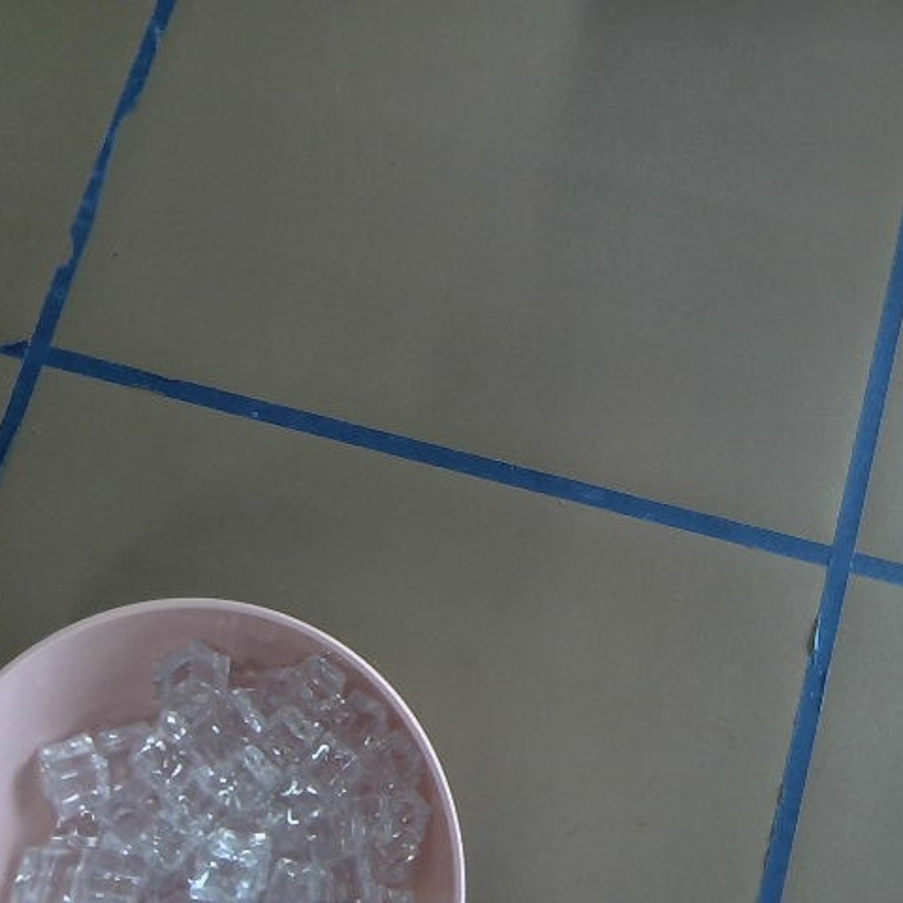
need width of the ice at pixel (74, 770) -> about 1.0 in
